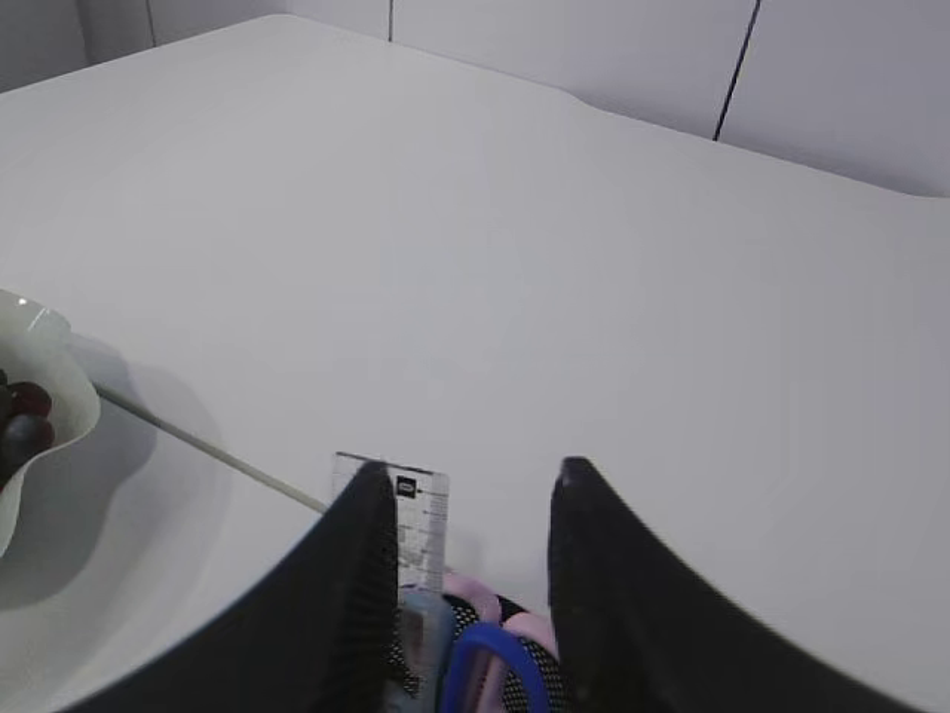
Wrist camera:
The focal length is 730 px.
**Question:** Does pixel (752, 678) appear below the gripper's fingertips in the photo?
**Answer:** Yes.

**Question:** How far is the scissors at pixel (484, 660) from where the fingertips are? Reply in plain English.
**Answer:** The Euclidean distance from the gripper fingertips to the scissors at pixel (484, 660) is 8.1 cm.

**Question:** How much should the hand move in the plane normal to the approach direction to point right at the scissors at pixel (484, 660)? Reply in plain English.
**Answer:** In the end effector's frame, pointing the fingers straight at the scissors at pixel (484, 660) calls for a shift of 0.4 cm to the right and 7.5 cm down.

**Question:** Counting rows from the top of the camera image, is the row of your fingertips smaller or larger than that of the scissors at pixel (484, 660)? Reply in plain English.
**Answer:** The row number is smaller for the fingertips.

